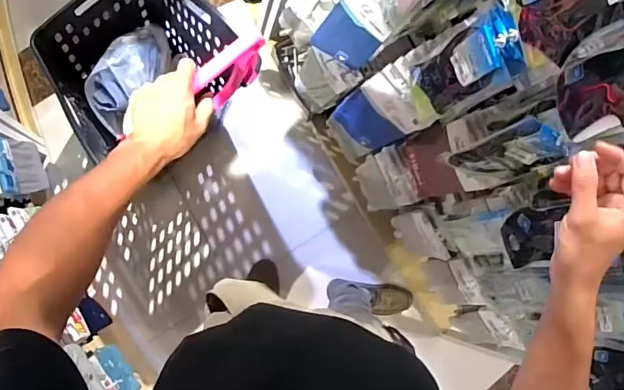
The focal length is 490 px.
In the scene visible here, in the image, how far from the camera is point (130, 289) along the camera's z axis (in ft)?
5.019

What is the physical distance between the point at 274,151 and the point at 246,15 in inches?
18.97

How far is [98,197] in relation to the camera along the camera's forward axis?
404mm

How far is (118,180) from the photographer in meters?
0.429

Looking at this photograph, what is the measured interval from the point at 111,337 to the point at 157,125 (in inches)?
46.20

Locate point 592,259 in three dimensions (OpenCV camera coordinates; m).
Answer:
(0.228, 0.059, 0.350)

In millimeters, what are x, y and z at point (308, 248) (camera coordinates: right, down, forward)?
(-15, 182, 1649)

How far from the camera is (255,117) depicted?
1.631 meters

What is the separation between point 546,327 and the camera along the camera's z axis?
0.398m

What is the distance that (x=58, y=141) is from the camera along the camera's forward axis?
1.565 m

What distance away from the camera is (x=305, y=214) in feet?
5.357

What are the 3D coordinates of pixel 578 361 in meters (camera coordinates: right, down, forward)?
(0.235, 0.163, 0.382)

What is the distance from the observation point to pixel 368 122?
94.2 centimetres

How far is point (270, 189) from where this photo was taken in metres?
1.581
